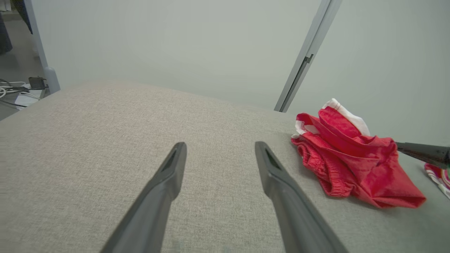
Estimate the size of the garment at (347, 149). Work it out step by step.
Real span ≈ 16.5 cm
Opposite edges: (323, 106), (379, 207)
Apparent span = √((379 - 323)² + (207 - 106)²) = 115 px
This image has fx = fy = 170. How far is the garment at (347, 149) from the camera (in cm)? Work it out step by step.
Depth = focal length × real span / apparent span = 170 × 16.5 / 115 = 24.4 cm
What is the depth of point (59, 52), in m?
0.627
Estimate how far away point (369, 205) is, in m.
0.243
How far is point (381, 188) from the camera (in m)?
0.228
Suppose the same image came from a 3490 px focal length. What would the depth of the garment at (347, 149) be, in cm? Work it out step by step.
Depth = focal length × real span / apparent span = 3490 × 16.5 / 115 = 500.7 cm
